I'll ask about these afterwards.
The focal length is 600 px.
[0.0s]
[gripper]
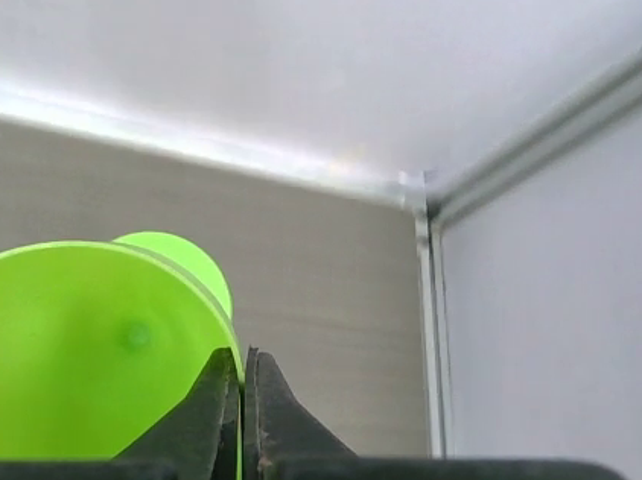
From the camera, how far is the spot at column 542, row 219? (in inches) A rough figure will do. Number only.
22
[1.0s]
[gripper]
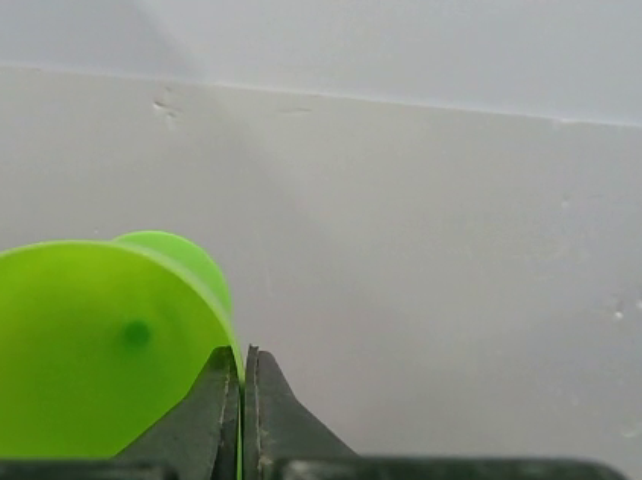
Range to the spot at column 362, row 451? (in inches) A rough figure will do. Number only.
19
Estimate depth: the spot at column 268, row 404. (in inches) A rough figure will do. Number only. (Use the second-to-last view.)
4
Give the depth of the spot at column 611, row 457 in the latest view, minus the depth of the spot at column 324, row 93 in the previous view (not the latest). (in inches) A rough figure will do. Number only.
-4
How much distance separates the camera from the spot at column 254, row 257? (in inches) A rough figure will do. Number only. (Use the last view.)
20
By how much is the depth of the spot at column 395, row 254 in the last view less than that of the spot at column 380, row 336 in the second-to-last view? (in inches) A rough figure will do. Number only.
4
